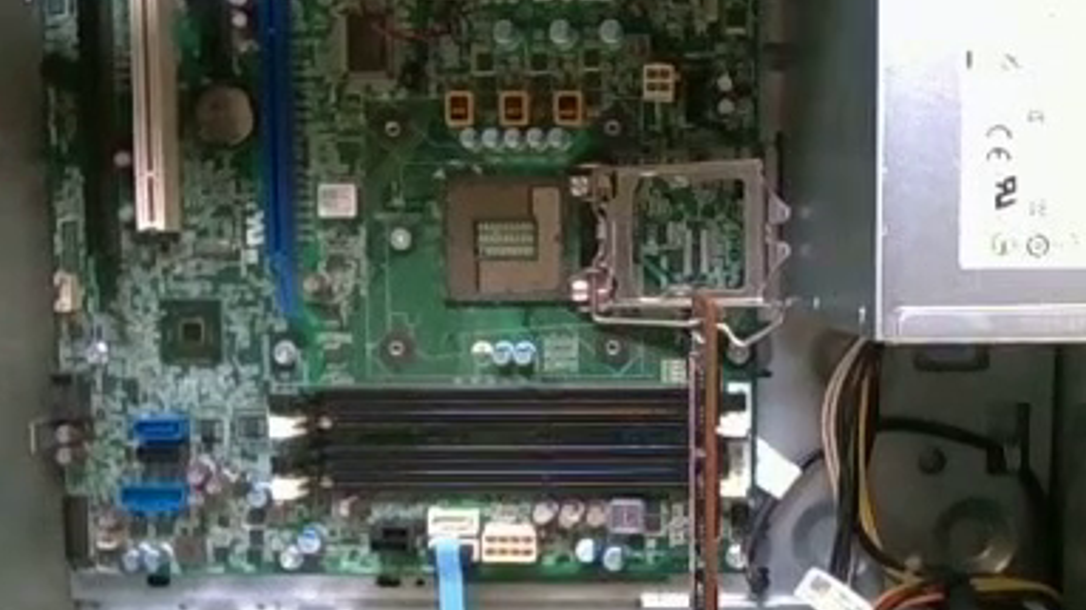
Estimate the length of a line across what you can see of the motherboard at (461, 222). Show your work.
True size ~ 24.6 cm
Edge pixels: (55, 222), (775, 222)
Size in the image = 775 - 55 = 720 px
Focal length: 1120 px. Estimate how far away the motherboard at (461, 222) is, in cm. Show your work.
Depth = focal length * true size / size in the image = 1120 * 24.6 / 720 = 38.3 cm
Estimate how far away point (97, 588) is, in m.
0.406
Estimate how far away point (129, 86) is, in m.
0.377
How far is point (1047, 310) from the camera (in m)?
0.244
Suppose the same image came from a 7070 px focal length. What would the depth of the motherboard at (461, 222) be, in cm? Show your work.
Depth = focal length * true size / size in the image = 7070 * 24.6 / 720 = 241.6 cm
